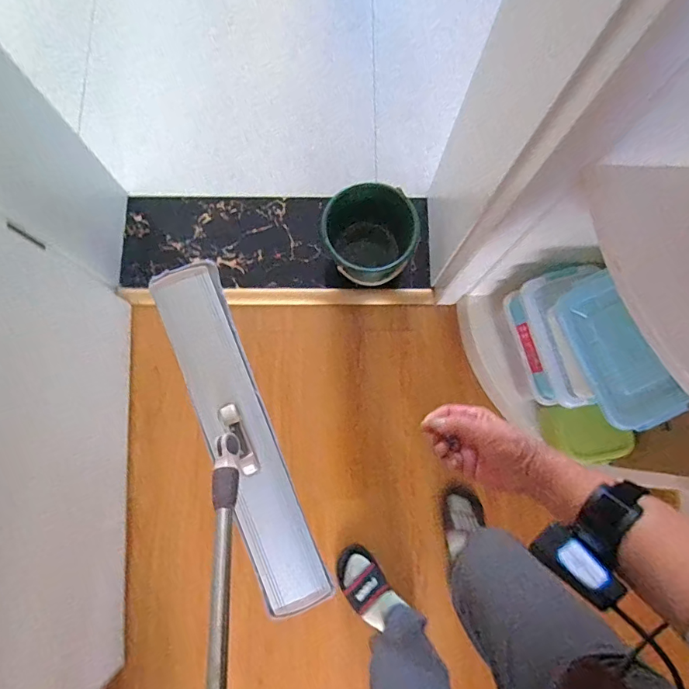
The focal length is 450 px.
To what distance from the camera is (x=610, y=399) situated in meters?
0.720

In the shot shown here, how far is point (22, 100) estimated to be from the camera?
768 mm

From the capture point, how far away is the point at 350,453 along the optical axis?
3.534 ft

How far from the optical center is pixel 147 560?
1.014 meters

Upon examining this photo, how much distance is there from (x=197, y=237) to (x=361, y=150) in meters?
0.492

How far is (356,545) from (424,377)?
0.421 m

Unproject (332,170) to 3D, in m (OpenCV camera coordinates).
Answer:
(-0.033, -0.473, 1.220)

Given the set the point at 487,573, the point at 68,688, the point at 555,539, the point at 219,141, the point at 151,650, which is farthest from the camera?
the point at 219,141

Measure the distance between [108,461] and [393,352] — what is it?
690 millimetres

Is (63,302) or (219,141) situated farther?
(219,141)

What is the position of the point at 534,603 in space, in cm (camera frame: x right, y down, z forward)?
(23.1, 31.3, 54.4)

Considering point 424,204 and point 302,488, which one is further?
point 424,204

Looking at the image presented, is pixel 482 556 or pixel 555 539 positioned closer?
pixel 555 539

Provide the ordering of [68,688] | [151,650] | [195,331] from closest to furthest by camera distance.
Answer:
[195,331], [68,688], [151,650]

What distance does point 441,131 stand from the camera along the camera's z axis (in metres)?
1.204

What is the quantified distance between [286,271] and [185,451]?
1.675 ft

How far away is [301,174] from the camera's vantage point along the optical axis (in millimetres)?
1229

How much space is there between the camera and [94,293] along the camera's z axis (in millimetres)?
972

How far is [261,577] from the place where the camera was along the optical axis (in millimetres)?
660

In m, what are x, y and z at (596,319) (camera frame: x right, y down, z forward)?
(0.410, -0.041, 0.733)

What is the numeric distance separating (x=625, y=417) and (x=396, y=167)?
82.4cm

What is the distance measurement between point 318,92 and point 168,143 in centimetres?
43.0

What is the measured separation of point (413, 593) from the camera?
995 mm
